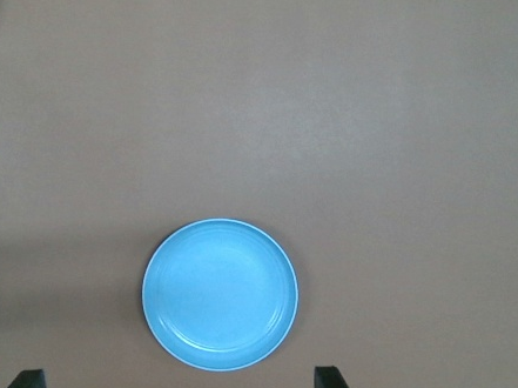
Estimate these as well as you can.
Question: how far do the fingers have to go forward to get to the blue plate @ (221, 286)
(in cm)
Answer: 42.0 cm ahead.

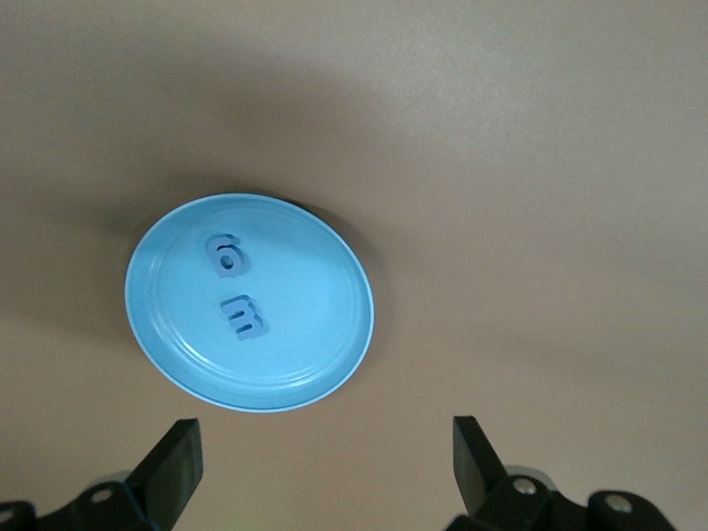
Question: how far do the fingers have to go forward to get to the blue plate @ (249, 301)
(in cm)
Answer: 19.2 cm ahead.

